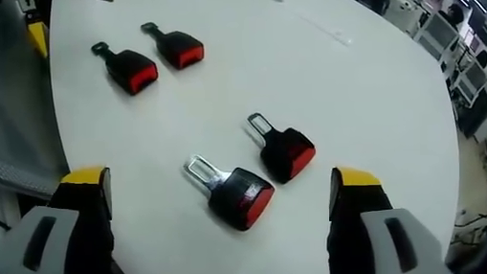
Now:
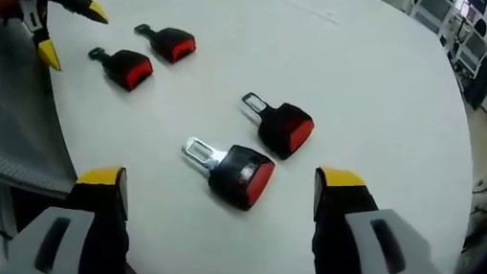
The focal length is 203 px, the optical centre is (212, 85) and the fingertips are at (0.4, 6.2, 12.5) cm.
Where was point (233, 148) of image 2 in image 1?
[236, 171]
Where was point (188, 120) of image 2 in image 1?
[191, 133]
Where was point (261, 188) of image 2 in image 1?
[260, 211]
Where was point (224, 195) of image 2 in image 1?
[223, 216]
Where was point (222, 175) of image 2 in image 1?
[224, 196]
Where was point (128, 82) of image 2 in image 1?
[132, 86]
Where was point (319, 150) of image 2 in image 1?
[318, 174]
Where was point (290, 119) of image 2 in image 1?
[294, 146]
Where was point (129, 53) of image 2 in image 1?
[134, 54]
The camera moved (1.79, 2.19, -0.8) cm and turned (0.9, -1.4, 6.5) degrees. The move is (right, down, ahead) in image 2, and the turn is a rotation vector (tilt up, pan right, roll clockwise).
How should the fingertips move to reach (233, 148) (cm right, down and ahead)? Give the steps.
In image 1: (236, 171)
Lens distortion: too large to triangulate
Depth: about 19.2 cm
Right of the camera: about 2.1 cm
Down from the camera: about 6.2 cm
From the fingertips = (right, down, depth) - fingertips = (2.1, 6.2, 19.2) - (0.4, 6.2, 12.5) = (1.7, 0.0, 6.7) cm
Would the fingertips close on that exact spot? no
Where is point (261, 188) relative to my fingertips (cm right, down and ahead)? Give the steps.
In image 1: (260, 211)
Lens distortion: too large to triangulate
Depth: about 16.7 cm
Right of the camera: about 4.6 cm
Down from the camera: about 9.4 cm
From the fingertips = (right, down, depth) - fingertips = (4.6, 9.4, 16.7) - (0.4, 6.2, 12.5) = (4.2, 3.2, 4.2) cm
Would the fingertips close on that exact spot? no
